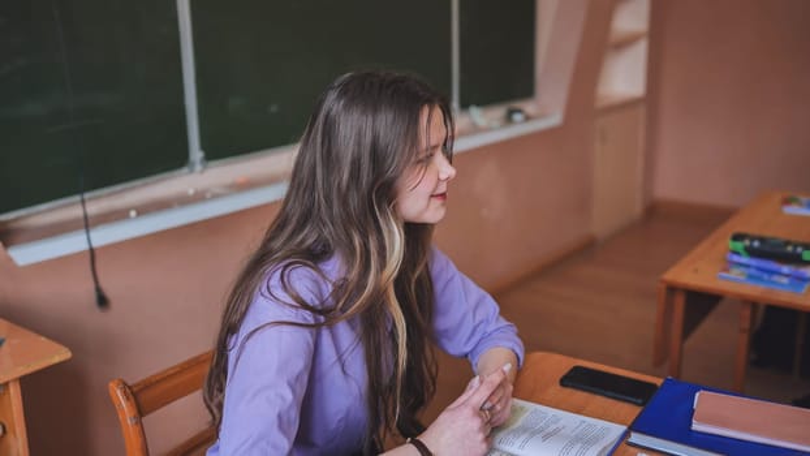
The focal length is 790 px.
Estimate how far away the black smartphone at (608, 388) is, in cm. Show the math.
Edge pixels: (564, 374), (653, 396)
Physical span across the line of sight ≈ 16.5 cm
Span in the image = √((653 - 564)² + (396 - 374)²) = 92 px
Depth = focal length × physical span / span in the image = 790 × 16.5 / 92 = 141.7 cm
